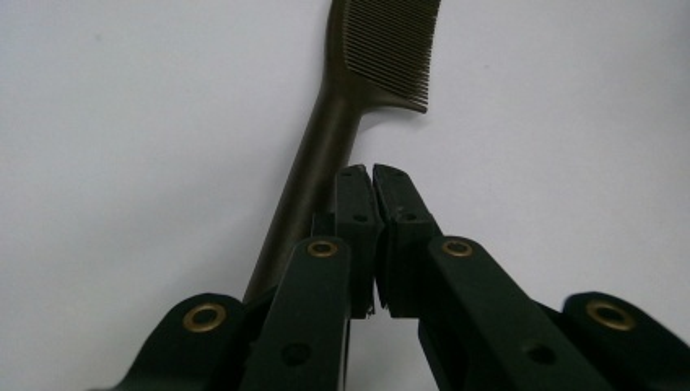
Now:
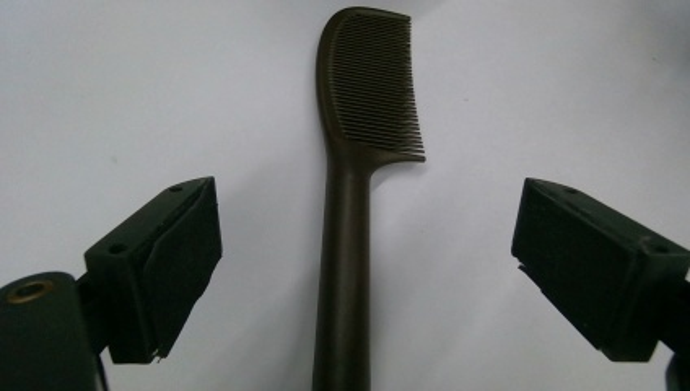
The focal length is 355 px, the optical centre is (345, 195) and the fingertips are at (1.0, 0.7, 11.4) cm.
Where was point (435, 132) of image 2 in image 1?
[445, 90]
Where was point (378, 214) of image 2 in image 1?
[361, 154]
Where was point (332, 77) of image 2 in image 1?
[349, 8]
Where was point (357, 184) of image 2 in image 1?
[346, 112]
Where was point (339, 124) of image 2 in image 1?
[343, 54]
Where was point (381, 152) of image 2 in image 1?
[382, 92]
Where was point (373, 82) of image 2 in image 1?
[392, 23]
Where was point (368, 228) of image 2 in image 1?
[346, 161]
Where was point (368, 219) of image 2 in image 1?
[349, 152]
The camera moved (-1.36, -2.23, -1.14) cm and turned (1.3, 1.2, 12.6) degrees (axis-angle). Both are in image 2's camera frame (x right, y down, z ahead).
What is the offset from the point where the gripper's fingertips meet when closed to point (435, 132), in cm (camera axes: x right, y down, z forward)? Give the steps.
In image 1: (445, 90)
Lens distortion: small
Corrected for the turn = (445, 90) rotated by (-1.3, -1.2, -12.6) degrees = (412, 81)
Shift in y = 81 - 132 = -51 px
Pixels from centre = 81 - 195 = -114 px
Depth = (focal length * move down - pixels from centre * move ahead) / shift = (355 * (-2.23) - (-114) * (-1.14)) / (-51) = (-791.65 - 129.96) / (-51) = -921.61 / (-51) = 18.1 cm
Right of the camera = (x - centre x) * depth / focal length = (435 - 345) * 18.1 / 355 = 4.6 cm
Down from the camera = (y - centre y) * depth / focal length = (132 - 195) * 18.1 / 355 = -3.2 cm
Offset = (right, down, depth) - fingertips = (4.6, -3.2, 18.1) - (1.0, 0.7, 11.4) = (3.6, -3.9, 6.7) cm
Between the fingers? no
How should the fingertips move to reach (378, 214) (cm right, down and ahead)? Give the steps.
In image 1: (361, 154)
Lens distortion: small
Corrected for the turn = (361, 154) rotated by (-1.3, -1.2, -12.6) degrees = (345, 160)
Shift in y = 160 - 214 = -54 px
Pixels from centre = 160 - 195 = -35 px
Depth = (focal length * move down - pixels from centre * move ahead) / shift = (355 * (-2.23) - (-35) * (-1.14)) / (-54) = (-791.65 - 39.9) / (-54) = -831.55 / (-54) = 15.4 cm
Right of the camera = (x - centre x) * depth / focal length = (378 - 345) * 15.4 / 355 = 1.4 cm
Down from the camera = (y - centre y) * depth / focal length = (214 - 195) * 15.4 / 355 = 0.8 cm
Offset = (right, down, depth) - fingertips = (1.4, 0.8, 15.4) - (1.0, 0.7, 11.4) = (0.4, 0.1, 4.0) cm
Between the fingers? no
